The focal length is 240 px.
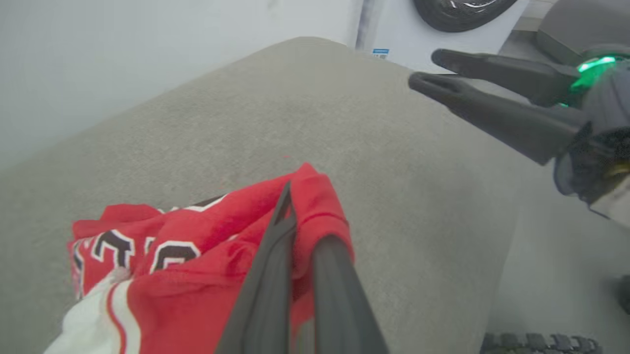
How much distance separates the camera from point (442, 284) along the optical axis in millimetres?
211

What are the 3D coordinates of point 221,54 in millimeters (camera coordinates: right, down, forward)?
(-232, -293, 604)

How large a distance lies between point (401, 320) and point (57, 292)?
277mm

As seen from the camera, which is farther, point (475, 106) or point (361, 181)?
point (361, 181)

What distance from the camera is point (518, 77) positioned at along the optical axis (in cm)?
14.8

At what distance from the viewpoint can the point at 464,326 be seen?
0.636 feet

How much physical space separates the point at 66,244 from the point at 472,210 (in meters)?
0.403

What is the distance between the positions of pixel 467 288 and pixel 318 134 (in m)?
0.225

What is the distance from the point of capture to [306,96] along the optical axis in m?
0.368

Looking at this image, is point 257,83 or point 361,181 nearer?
point 361,181

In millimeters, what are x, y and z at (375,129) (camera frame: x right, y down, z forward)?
(85, -55, 328)

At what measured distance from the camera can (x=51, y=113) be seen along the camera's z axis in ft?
1.315

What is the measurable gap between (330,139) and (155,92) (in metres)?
0.449

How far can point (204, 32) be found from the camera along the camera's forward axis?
0.544 meters

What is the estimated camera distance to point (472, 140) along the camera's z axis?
334 millimetres

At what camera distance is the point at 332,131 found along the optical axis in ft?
1.043

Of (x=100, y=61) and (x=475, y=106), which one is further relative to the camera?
(x=100, y=61)
